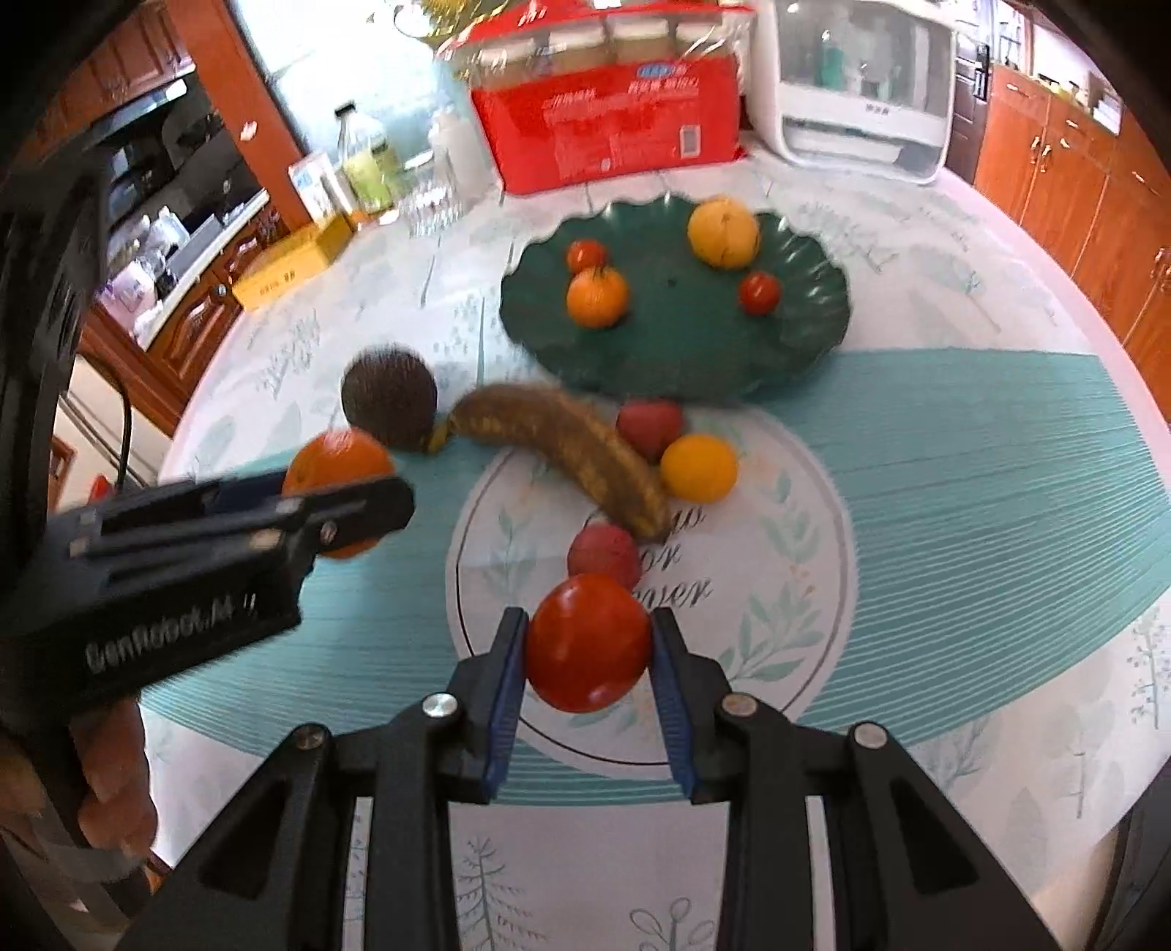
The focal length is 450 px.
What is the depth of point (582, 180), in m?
0.41
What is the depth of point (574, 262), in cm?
30.0
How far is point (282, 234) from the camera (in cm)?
133.1
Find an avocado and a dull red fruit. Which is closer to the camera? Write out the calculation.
Avocado: at (388, 399), depth ≈ 23.1 cm
Dull red fruit: at (604, 553), depth ≈ 18.2 cm
Compare the depths: 18.2 < 23.1
Closer to the camera: dull red fruit
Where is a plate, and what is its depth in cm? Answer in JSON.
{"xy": [674, 352], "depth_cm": 25.9}
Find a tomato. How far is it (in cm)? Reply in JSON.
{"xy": [590, 644], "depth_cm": 10.6}
